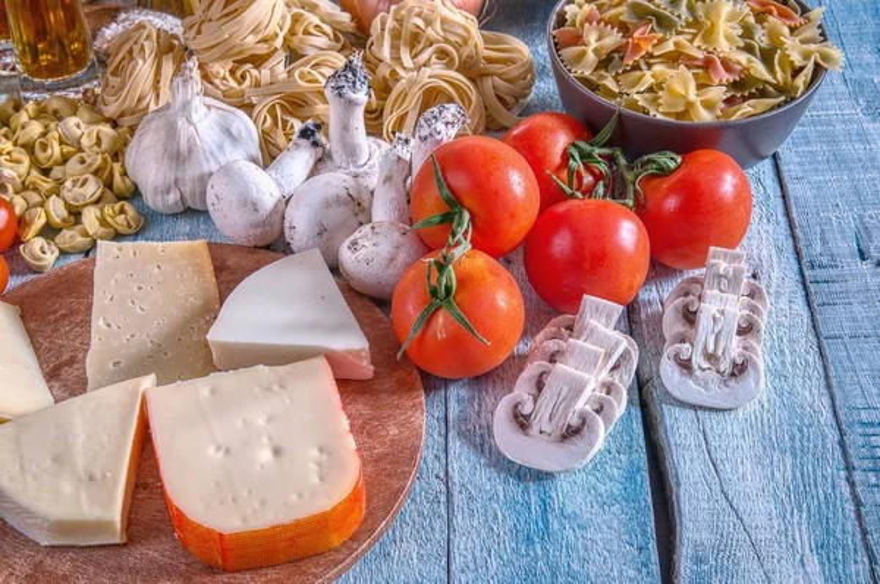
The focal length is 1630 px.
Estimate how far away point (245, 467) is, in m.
0.694
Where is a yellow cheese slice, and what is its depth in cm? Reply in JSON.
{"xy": [151, 311], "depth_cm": 79.2}
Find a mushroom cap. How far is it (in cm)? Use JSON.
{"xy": [710, 379], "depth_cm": 77.0}
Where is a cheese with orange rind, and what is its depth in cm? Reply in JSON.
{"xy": [257, 464], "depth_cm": 69.5}
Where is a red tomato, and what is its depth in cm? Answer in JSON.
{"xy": [477, 307], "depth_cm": 73.9}
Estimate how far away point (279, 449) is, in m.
0.701
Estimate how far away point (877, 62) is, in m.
0.997
